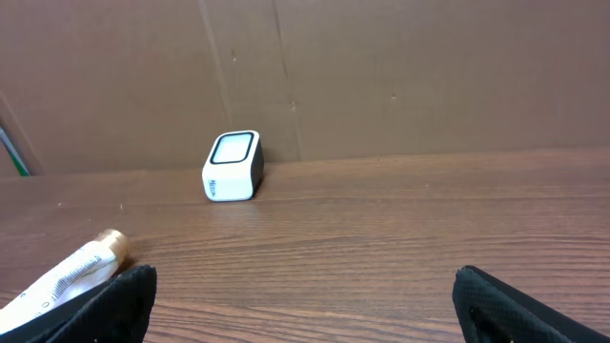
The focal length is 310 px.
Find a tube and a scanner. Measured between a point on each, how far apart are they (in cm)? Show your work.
Tube: at (67, 277), depth: about 34.7 cm
Scanner: at (233, 166), depth: about 52.7 cm
Gap across the image: about 19.8 cm
Depth gap = 52.7 - 34.7 = 18.0 cm
Straight-line distance = sqrt(gap across the image^2 + depth gap^2) = sqrt(19.8^2 + 18.0^2) = 26.8 cm
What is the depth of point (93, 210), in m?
0.60
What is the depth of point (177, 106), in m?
0.68
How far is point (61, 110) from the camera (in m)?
0.77
